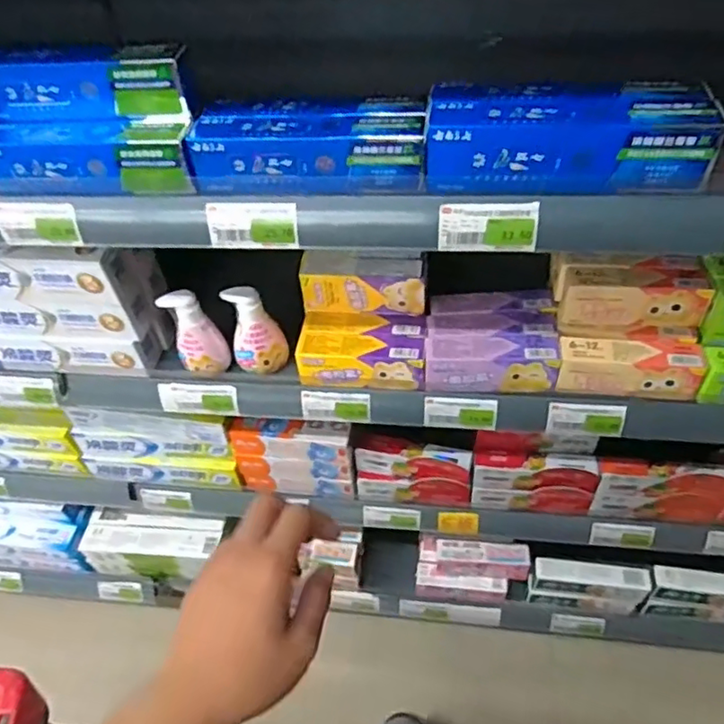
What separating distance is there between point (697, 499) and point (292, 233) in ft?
2.040

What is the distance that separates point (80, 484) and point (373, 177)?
72.5 cm

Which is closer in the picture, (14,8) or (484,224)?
(484,224)

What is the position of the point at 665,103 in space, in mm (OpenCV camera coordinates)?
(228, -195, 450)

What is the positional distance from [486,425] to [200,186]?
400 millimetres

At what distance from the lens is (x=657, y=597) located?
2.900 ft

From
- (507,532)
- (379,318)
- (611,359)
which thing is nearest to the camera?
(611,359)

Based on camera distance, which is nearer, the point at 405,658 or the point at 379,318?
the point at 379,318

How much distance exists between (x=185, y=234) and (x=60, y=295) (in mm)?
192

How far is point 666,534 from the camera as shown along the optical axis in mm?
813

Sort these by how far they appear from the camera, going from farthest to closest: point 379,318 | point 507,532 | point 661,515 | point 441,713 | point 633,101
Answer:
point 441,713, point 507,532, point 661,515, point 379,318, point 633,101

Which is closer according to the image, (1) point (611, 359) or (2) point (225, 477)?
(1) point (611, 359)

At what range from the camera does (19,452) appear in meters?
0.898

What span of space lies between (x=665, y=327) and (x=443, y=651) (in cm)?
78.1

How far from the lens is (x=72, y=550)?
3.258 ft

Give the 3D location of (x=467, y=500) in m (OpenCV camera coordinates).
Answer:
(0.145, 0.191, 0.823)

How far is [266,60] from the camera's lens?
86.9 cm

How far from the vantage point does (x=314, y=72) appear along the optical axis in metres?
0.907

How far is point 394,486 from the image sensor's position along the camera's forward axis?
836 millimetres

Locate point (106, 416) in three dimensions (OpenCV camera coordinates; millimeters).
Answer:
(-353, 75, 826)

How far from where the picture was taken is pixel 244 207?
522mm

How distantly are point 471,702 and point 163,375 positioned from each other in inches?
32.30

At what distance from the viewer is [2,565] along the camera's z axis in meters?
1.045
